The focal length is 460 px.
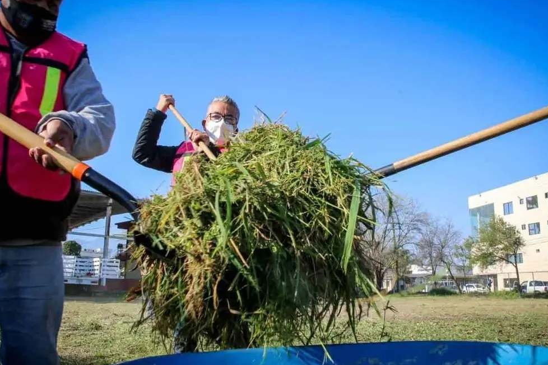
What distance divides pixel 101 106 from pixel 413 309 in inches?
477

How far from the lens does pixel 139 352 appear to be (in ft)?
15.5

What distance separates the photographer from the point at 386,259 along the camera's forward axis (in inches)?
78.5

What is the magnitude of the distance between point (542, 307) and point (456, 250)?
1388 inches

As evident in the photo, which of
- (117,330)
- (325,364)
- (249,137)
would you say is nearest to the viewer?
(325,364)

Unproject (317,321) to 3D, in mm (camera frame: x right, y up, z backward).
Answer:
(167, -528, -1717)

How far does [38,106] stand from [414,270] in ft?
214

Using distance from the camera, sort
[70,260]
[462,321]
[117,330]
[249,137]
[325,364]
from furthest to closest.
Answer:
1. [70,260]
2. [462,321]
3. [117,330]
4. [249,137]
5. [325,364]

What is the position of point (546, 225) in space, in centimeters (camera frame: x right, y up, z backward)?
(3033, -484, -5043)

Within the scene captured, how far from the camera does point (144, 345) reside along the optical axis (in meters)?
5.20

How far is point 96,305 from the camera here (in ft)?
38.6

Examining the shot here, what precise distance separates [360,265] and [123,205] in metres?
0.90

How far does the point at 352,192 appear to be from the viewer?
5.85ft

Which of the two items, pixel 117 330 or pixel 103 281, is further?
pixel 103 281

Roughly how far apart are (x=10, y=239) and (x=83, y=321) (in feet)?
21.7

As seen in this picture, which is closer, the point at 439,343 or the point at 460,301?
the point at 439,343

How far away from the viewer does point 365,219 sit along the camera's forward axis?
1.78 meters

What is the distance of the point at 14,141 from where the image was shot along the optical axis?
1.79m

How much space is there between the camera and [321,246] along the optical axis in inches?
64.6

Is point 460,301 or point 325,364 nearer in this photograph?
point 325,364

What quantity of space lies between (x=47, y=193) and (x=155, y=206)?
17.8 inches

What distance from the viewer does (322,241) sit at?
5.45ft

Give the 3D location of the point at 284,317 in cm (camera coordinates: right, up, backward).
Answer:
(4, -48, -160)
